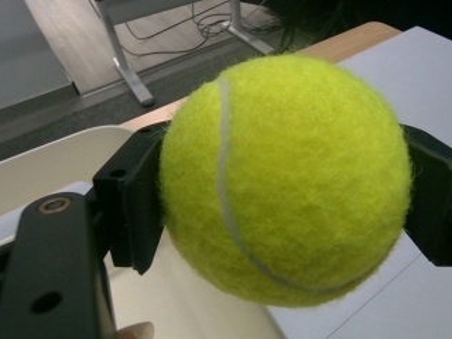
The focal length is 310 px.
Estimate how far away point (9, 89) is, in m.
1.471
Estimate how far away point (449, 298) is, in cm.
27.2
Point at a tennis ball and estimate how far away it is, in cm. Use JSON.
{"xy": [284, 165], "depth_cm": 5.1}
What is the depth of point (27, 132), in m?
1.446
